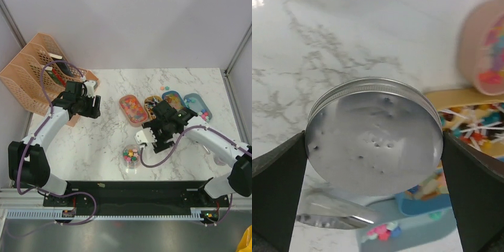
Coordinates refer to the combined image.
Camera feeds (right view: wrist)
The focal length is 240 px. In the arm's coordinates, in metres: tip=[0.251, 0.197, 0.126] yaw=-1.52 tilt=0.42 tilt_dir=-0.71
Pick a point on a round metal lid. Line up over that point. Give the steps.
Round metal lid: at (366, 125)
Spot straight below the gripper: (374, 140)
Offset right in the image ~ -0.005 m
Offset up in the image ~ 0.016 m
Image right, in the arm's axes = (cos(yaw), sin(yaw)) = (cos(-1.52), sin(-1.52)) = (0.051, -0.999)
Image up, in the arm's axes = (-sin(yaw), cos(yaw)) = (0.999, 0.051)
Move = offset right * image right + offset up * image up = -0.005 * (0.051, -0.999) + 0.016 * (0.999, 0.051) = (0.016, 0.006) m
New position = tip + move = (0.251, 0.197) + (0.016, 0.006) = (0.267, 0.203) m
Distance to move = sqrt(0.016**2 + 0.006**2) = 0.017 m
Lined up before the move (within 0.02 m)? 0.017 < 0.02, so yes
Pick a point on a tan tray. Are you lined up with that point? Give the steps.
Tan tray: at (487, 96)
Spot straight below the gripper: (374, 140)
Offset right in the image ~ 0.172 m
Offset up in the image ~ -0.047 m (measured in the arm's xy plane; from this camera angle, the point appears above the landing spot)
Image right, in the arm's axes = (cos(yaw), sin(yaw)) = (cos(-1.52), sin(-1.52)) = (0.051, -0.999)
Image up, in the arm's axes = (-sin(yaw), cos(yaw)) = (0.999, 0.051)
Move = offset right * image right + offset up * image up = 0.172 * (0.051, -0.999) + (-0.047) * (0.999, 0.051) = (-0.038, -0.174) m
New position = tip + move = (0.251, 0.197) + (-0.038, -0.174) = (0.213, 0.023) m
Distance to move = sqrt((-0.038)**2 + (-0.174)**2) = 0.178 m
Lined up (within 0.02 m)? 0.178 >= 0.02, so no
